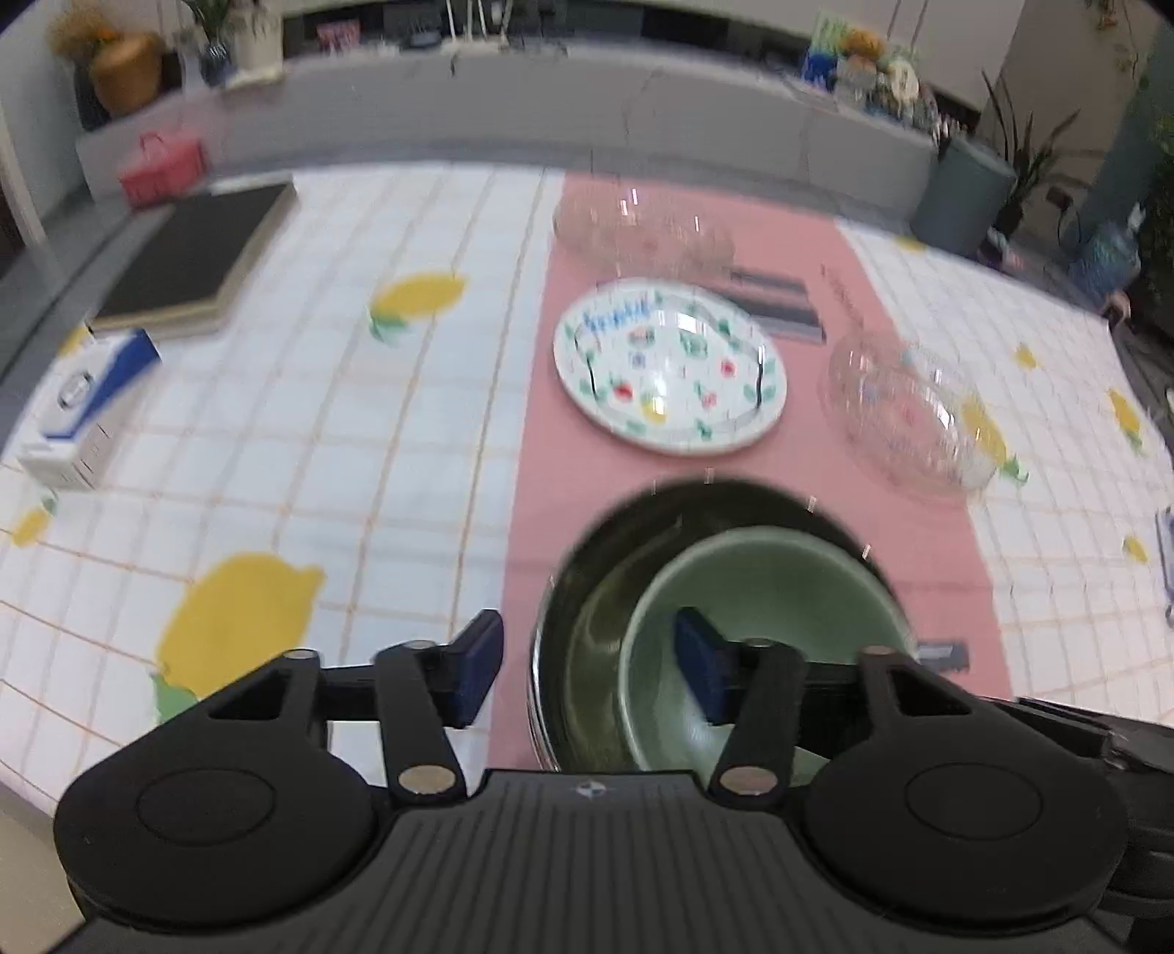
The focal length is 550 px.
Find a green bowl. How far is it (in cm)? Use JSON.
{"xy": [763, 587], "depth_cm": 17.8}
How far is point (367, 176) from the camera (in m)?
0.46
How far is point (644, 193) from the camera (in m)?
0.47
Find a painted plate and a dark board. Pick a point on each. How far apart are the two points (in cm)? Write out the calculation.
Painted plate: pixel (672, 366), depth ≈ 32.8 cm
Dark board: pixel (195, 261), depth ≈ 32.9 cm
Offset in the image plane ≈ 38.4 cm
Depth offset = 32.9 − 32.8 = 0.1 cm
Distance = √(offset in the image plane² + depth offset²) = √(38.4² + 0.1²) = 38.4 cm
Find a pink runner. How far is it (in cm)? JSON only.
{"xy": [587, 500], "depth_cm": 27.5}
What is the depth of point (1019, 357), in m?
0.42
